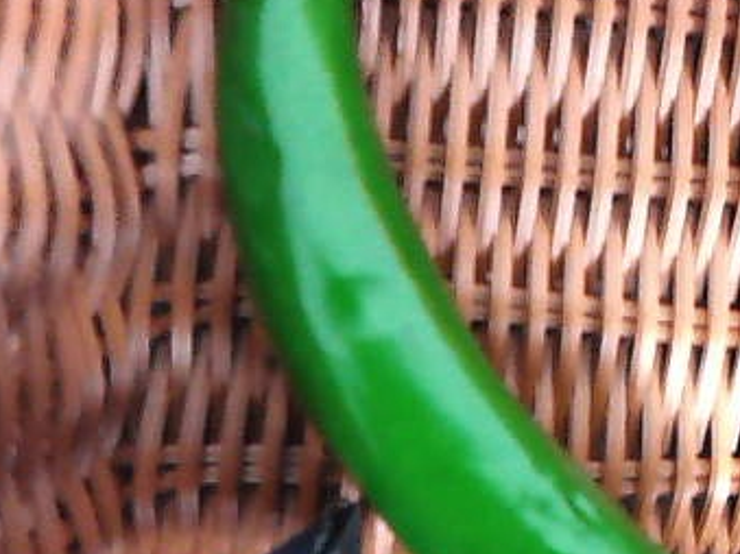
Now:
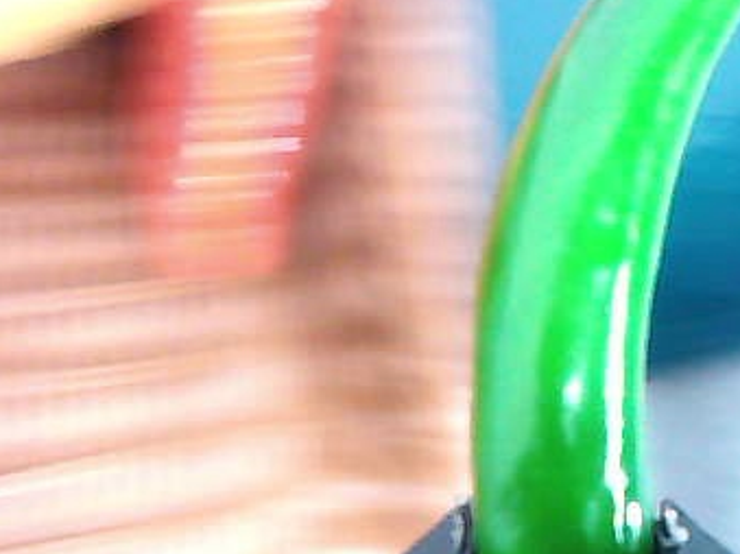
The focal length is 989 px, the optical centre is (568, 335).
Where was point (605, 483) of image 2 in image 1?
moved
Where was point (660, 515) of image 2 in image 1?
moved
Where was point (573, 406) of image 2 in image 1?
moved
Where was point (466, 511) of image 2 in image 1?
moved
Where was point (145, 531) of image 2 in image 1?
out of view
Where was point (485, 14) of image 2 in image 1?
out of view
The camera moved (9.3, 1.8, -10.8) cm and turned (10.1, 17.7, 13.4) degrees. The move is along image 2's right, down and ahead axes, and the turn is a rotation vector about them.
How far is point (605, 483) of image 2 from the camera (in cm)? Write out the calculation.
Match in image 1: it moved, so can't triangulate
Depth by eye ~ 11.4 cm
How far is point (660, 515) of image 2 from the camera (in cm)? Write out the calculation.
Match in image 1: it moved, so can't triangulate
Depth by eye ~ 12.4 cm
